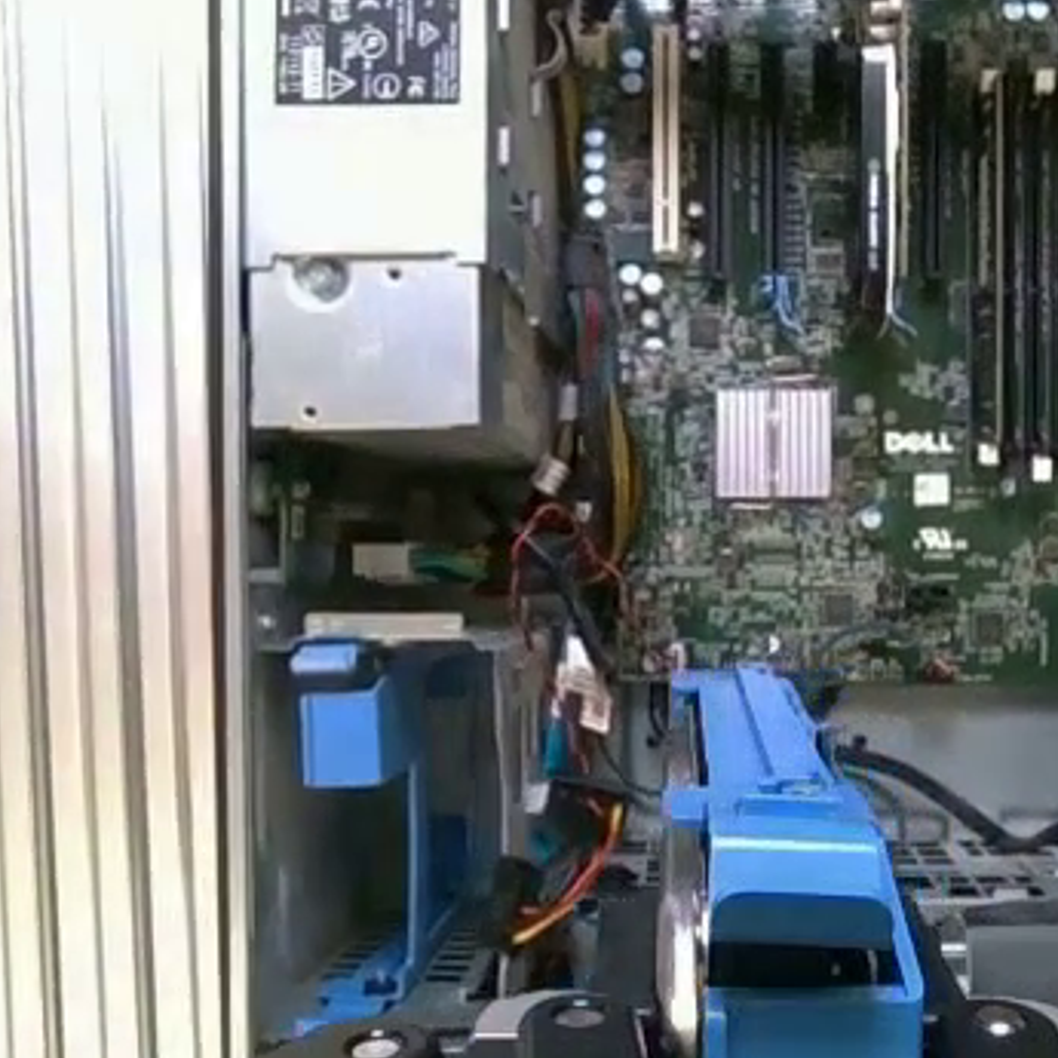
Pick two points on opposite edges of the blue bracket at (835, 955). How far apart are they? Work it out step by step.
Actual span ≈ 2.0 cm
Endpoints: (710, 968), (914, 947)
Apparent span = √((914 − 710)² + (968 − 947)²) = 205 px
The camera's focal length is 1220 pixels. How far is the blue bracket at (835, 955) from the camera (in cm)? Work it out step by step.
Depth = focal length × actual span ÷ apparent span = 1220 × 2.0 ÷ 205 = 11.9 cm
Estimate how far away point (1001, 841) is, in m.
0.44
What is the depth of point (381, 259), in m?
0.33
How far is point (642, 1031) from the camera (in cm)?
11.2
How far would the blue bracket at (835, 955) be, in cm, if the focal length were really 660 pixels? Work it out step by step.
Depth = focal length × actual span ÷ apparent span = 660 × 2.0 ÷ 205 = 6.4 cm
